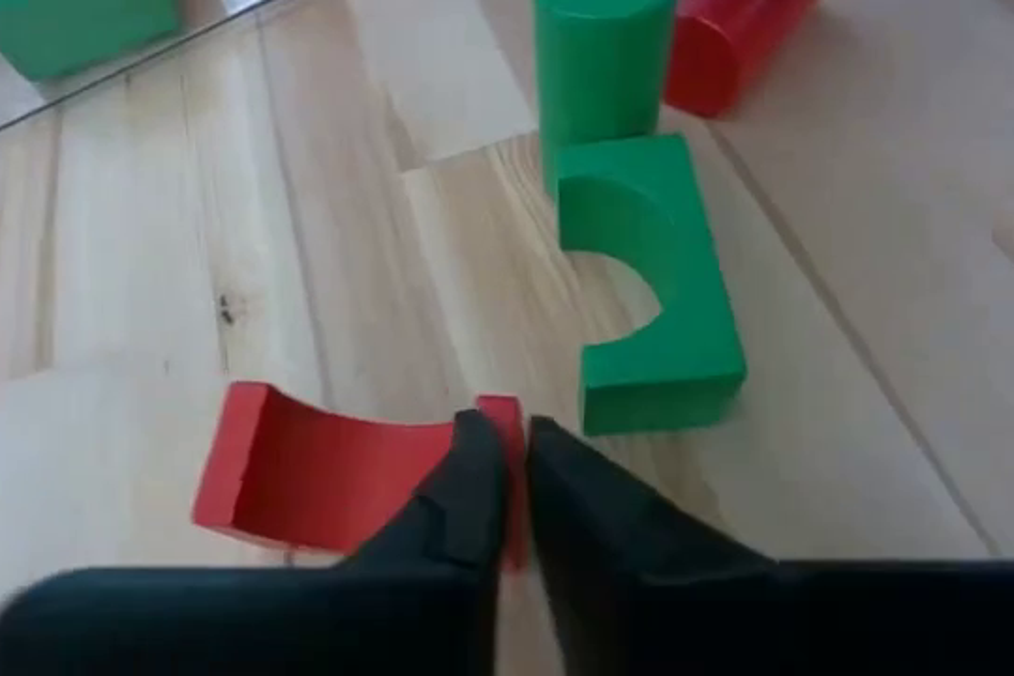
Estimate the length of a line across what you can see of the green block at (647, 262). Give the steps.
Physical size ≈ 5.8 cm
Endpoints: (632, 140), (668, 429)
Apparent size = sqrt((668 - 632)^2 + (429 - 140)^2) = 291 px
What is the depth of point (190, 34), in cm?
18.8
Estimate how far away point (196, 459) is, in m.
0.13
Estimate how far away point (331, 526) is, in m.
0.10
